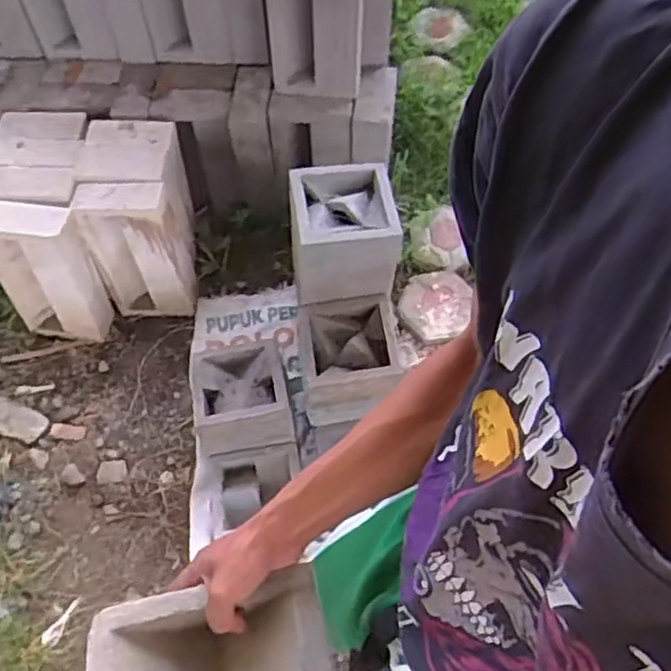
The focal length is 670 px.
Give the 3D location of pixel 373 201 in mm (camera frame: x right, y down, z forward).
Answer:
(77, -274, 1379)

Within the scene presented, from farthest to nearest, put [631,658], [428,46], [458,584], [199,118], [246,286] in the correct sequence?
[428,46]
[246,286]
[199,118]
[458,584]
[631,658]

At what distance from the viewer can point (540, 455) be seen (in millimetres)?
298

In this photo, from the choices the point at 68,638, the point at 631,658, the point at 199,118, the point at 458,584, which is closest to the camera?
the point at 631,658

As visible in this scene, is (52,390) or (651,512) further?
(52,390)

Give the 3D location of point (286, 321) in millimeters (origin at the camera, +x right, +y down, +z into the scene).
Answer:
(-127, -36, 1755)

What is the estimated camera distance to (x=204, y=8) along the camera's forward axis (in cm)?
161.2

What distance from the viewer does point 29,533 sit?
1501mm

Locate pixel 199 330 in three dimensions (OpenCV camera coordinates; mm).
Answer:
(-349, -14, 1723)

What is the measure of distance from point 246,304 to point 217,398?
0.37m

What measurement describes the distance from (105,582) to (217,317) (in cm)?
68.0

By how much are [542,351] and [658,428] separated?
0.256 feet

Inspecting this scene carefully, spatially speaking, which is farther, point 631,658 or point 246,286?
point 246,286

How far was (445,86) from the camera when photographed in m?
2.02

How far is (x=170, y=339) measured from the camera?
1.75 metres

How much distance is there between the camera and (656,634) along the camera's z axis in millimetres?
233

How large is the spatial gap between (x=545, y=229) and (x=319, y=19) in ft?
4.47

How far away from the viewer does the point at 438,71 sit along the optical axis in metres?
2.05

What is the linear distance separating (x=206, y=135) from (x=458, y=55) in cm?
94.0

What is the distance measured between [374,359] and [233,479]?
45.7 cm

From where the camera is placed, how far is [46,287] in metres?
1.62

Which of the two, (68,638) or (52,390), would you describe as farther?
(52,390)

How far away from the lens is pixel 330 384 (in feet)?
4.50
